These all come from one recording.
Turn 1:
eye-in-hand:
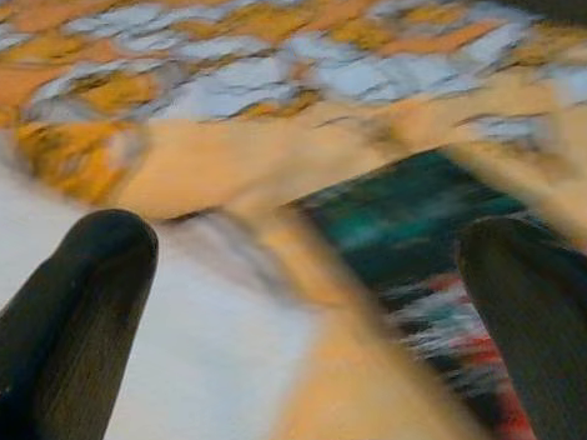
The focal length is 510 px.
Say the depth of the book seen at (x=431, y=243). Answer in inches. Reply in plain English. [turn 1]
12.0 inches from the camera.

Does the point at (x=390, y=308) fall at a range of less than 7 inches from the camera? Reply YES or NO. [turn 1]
NO

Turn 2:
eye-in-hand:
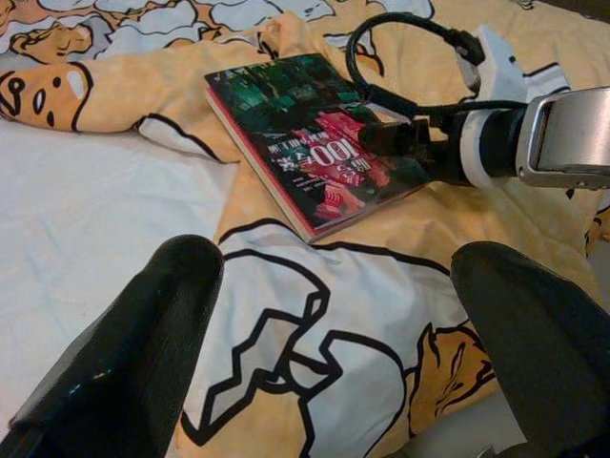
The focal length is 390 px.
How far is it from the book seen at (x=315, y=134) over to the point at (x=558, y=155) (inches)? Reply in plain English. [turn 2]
They're about 7.8 inches apart.

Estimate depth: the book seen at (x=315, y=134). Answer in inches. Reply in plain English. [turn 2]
It's roughly 14.0 inches from the lens.

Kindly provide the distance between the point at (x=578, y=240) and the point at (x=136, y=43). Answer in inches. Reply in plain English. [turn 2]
It comes to 22.9 inches.

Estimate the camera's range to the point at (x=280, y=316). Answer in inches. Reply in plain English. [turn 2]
The point at (x=280, y=316) sits about 10.4 inches away.

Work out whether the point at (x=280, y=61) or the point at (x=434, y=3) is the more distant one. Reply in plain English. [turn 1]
The point at (x=434, y=3) is the farther one.

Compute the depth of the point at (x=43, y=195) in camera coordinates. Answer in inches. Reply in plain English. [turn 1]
I'd say 15.8 inches.

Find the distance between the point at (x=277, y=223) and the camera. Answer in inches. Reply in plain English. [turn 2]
The depth is 12.0 inches.

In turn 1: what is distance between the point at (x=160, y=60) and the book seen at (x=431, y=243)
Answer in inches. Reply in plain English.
They're about 18.3 inches apart.

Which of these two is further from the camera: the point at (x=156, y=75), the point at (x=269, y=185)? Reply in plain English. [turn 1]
The point at (x=156, y=75).

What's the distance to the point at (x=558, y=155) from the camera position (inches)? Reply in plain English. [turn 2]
Approximately 8.6 inches.

